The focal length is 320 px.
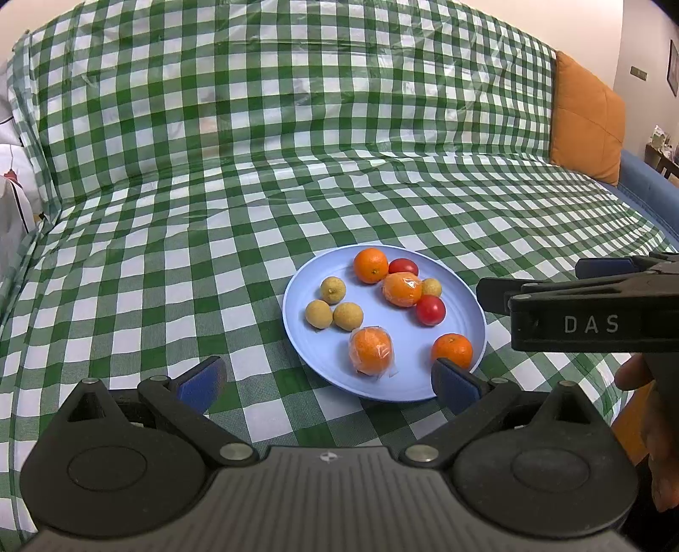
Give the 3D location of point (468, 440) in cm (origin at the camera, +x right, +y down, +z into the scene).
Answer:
(3.2, 3.6, 6.2)

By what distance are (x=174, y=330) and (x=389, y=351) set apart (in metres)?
0.211

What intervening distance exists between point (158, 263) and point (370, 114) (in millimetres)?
522

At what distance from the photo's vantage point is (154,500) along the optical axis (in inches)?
1.58

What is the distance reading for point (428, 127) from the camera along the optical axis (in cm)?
66.6

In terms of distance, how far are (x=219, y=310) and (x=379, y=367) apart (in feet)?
0.576

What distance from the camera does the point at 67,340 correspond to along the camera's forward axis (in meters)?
0.253

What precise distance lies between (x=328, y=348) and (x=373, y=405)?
0.068m

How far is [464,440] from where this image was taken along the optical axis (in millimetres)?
62

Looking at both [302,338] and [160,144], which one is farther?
[160,144]

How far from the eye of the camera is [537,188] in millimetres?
648

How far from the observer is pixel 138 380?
0.241 meters

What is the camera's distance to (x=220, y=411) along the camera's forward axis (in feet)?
0.762

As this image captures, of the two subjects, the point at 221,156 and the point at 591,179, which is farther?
the point at 591,179

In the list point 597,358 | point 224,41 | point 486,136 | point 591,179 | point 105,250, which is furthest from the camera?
point 591,179

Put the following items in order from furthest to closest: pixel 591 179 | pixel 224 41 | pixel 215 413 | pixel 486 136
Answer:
1. pixel 591 179
2. pixel 486 136
3. pixel 224 41
4. pixel 215 413

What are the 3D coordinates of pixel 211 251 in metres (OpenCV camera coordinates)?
(-0.154, -0.041, 0.385)

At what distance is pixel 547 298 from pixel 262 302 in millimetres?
283

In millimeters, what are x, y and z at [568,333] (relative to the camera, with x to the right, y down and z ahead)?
(85, 18, 88)

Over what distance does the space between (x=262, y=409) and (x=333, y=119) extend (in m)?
0.571

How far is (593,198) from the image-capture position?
27.24 inches

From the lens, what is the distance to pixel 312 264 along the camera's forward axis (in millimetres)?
343

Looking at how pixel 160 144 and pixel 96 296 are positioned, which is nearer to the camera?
pixel 96 296
